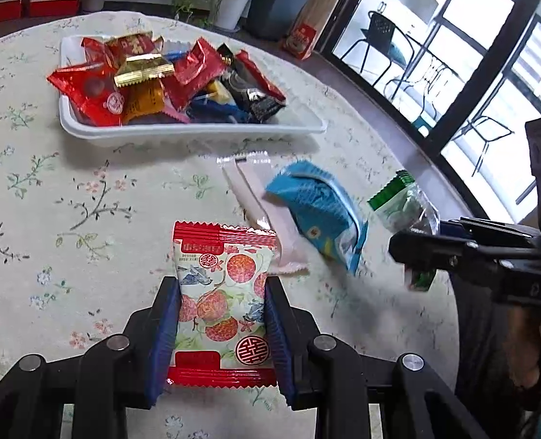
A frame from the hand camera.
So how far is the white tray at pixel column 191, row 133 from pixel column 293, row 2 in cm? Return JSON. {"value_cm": 233.2}
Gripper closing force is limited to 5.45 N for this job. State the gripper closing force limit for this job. The gripper closing force limit is 5.45 N.
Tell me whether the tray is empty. No, it holds packets.
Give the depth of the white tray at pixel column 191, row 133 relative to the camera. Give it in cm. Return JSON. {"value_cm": 22.8}
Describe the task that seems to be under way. Grippers seem to be picking up small snack packets from a table, likely to put them in a white tray.
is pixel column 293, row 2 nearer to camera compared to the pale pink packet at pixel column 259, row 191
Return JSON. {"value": false}
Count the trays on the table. There is one tray.
